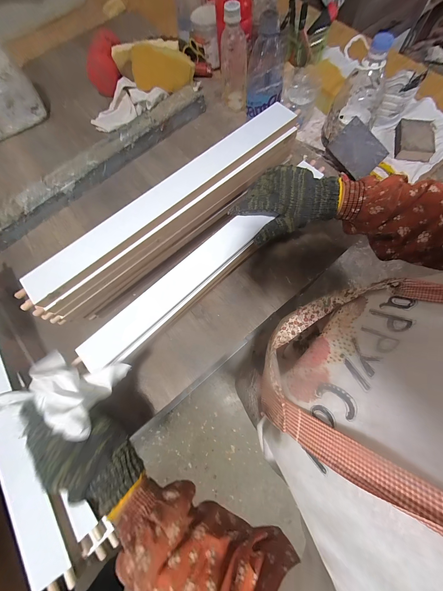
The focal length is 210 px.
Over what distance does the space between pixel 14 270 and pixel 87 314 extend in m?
0.241

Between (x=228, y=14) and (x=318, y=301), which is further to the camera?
(x=228, y=14)

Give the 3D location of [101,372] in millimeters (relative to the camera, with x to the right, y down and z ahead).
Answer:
(-153, 100, 288)

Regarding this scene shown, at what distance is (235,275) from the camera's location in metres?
0.412

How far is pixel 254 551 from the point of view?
20.2 centimetres

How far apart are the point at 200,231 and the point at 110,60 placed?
1.611 ft

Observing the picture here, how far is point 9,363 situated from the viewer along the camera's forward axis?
0.363 metres

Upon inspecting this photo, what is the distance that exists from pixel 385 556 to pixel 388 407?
0.250 feet

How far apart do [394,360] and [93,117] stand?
77.5 cm

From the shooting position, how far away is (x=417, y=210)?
0.864 feet

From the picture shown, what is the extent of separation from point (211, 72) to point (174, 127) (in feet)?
0.683

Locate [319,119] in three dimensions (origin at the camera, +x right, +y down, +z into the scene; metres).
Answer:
(0.246, -0.434, 0.510)

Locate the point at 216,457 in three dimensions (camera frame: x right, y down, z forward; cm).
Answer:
(-1.4, 80.1, 106.5)

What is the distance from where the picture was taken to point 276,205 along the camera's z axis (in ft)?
0.986

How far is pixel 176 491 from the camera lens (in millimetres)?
251

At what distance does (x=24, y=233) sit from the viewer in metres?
0.469

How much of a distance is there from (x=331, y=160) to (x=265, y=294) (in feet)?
1.145

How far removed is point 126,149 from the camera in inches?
18.81

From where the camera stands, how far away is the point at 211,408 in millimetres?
1134

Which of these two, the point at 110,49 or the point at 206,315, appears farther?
the point at 110,49

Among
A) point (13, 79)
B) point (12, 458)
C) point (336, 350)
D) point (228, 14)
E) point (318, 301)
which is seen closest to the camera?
point (336, 350)

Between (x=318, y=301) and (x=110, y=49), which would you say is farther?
(x=110, y=49)

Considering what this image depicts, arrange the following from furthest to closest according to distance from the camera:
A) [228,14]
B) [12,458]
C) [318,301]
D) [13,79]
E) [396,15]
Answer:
[396,15]
[13,79]
[228,14]
[12,458]
[318,301]
